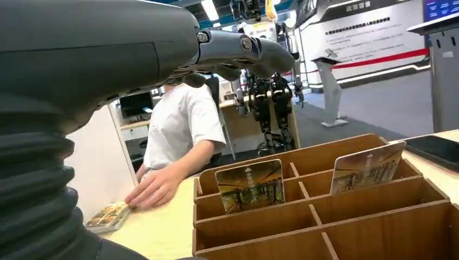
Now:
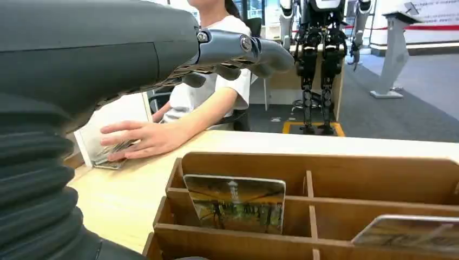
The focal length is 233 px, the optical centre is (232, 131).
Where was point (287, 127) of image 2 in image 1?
hidden
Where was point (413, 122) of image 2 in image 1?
hidden
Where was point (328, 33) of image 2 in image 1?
[272, 81]
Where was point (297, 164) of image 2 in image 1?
[282, 161]
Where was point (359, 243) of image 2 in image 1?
[335, 191]
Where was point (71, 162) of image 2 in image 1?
hidden
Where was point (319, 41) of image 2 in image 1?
[267, 89]
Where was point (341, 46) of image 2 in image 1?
[286, 89]
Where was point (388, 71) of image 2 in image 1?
[330, 104]
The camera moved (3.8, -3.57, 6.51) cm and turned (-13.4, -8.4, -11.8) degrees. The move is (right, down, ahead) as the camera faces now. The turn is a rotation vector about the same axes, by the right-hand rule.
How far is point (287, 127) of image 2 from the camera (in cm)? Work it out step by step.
Same point in image 1: hidden, so can't triangulate
Depth by eye ≈ 222.5 cm
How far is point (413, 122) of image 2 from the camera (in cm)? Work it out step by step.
Same point in image 1: hidden, so can't triangulate
Depth by eye ≈ 214.8 cm
